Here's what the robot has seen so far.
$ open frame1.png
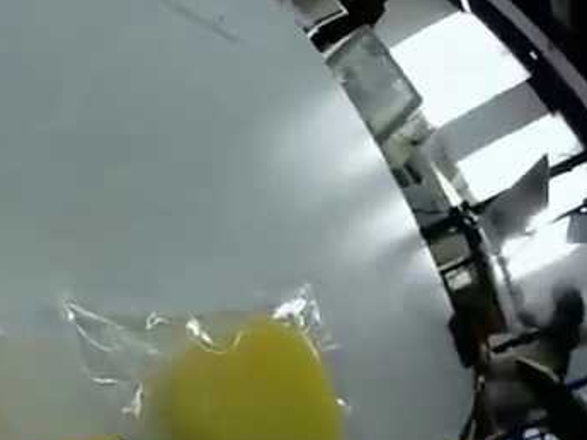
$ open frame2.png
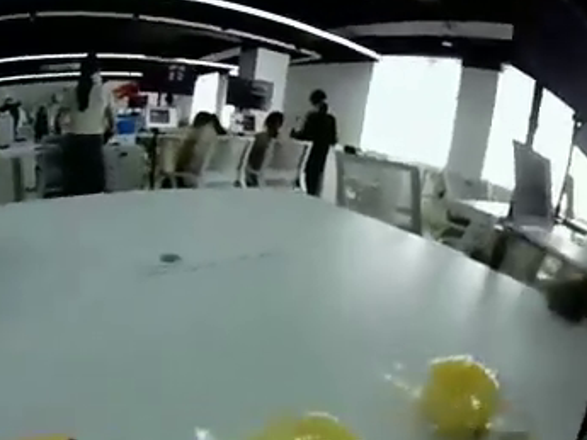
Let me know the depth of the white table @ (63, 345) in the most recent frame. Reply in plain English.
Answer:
The white table @ (63, 345) in the most recent frame sits about 29.2 centimeters away.
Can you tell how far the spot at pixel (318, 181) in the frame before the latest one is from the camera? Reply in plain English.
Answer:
Somewhere near 39.0 centimeters.
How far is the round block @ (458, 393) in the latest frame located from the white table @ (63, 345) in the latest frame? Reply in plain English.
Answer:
Approximately 38.5 centimeters.
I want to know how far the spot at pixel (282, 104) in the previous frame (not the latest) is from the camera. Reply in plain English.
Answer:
Roughly 42.1 centimeters from the viewpoint.
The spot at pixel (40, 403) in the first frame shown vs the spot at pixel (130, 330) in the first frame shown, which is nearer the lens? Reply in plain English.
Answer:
The spot at pixel (40, 403) in the first frame shown.
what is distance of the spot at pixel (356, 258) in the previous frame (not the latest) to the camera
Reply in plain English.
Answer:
Depth: 36.9 centimeters.
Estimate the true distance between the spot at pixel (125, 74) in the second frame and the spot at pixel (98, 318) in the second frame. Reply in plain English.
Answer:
That's roughly 631.9 centimeters.
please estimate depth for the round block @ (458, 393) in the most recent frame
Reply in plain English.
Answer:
The depth is 27.3 centimeters.
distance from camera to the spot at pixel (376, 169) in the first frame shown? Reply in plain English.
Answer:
About 65.9 centimeters.
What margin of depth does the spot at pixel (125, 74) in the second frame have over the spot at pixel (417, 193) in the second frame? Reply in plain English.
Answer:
My estimate is 380.3 centimeters.
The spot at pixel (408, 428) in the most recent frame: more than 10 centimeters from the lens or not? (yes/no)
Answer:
yes
